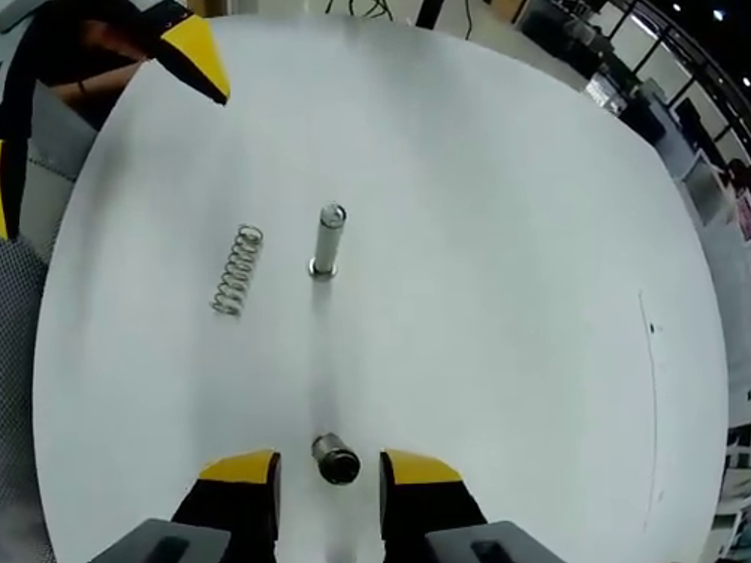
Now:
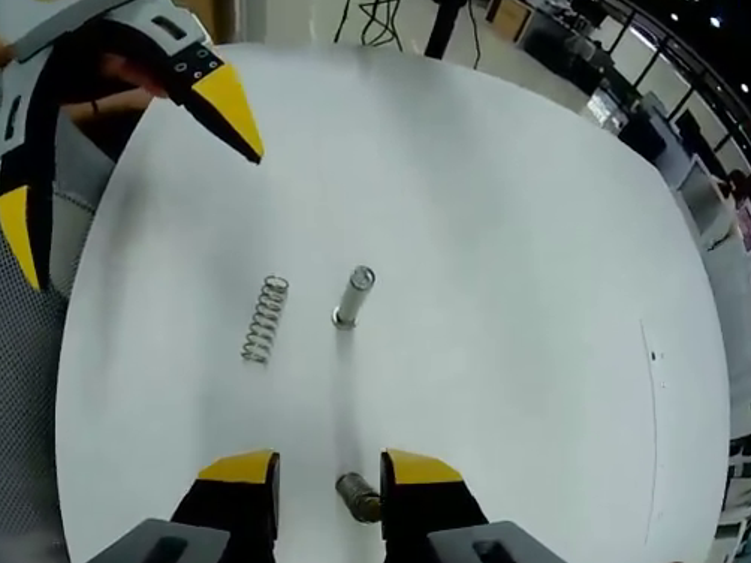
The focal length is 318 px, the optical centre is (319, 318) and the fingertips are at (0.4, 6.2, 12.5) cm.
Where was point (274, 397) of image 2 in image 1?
[247, 352]
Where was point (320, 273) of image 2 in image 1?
[297, 223]
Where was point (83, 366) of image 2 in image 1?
[59, 327]
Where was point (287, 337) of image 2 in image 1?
[261, 288]
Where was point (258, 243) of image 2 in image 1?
[232, 193]
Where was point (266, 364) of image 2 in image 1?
[239, 317]
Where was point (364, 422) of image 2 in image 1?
[341, 380]
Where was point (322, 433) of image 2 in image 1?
[297, 392]
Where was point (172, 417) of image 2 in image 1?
[145, 376]
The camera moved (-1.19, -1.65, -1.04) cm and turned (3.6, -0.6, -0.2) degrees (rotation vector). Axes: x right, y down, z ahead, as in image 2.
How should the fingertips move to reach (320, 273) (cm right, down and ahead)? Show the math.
Match in image 1: (297, 223)
Lens distortion: too large to triangulate
Estimated depth ≈ 20.5 cm
Right of the camera = (x − centre x) × depth / focal length = (320 − 319) × 20.5 / 318 = 0.1 cm
Down from the camera = (y − centre y) × depth / focal length = (273 − 318) × 20.5 / 318 = -2.9 cm
Offset = (right, down, depth) − fingertips = (0.1, -2.9, 20.5) − (0.4, 6.2, 12.5) = (-0.3, -9.1, 8.0) cm
Is that point where the fingertips would close? no
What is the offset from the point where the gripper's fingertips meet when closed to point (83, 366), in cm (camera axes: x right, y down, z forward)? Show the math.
Match in image 1: (59, 327)
Lens distortion: too large to triangulate
Estimated depth ≈ 17.0 cm
Right of the camera ≈ -16.0 cm
Down from the camera ≈ 3.2 cm
Offset = (right, down, depth) − fingertips = (-16.0, 3.2, 17.0) − (0.4, 6.2, 12.5) = (-16.4, -3.0, 4.5) cm
Is that point where the fingertips would close? no
